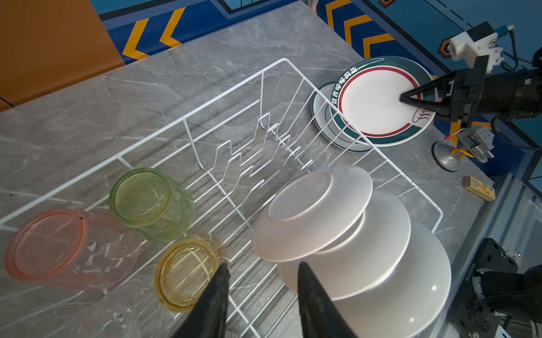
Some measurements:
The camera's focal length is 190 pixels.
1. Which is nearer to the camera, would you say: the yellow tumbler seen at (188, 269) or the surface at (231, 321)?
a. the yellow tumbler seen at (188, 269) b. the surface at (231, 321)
a.
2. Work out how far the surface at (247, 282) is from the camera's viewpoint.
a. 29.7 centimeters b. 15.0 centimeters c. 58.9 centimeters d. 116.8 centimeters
a.
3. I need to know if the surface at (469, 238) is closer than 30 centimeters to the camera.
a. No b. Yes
a.
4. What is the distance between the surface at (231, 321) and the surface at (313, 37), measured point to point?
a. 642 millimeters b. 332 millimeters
a.
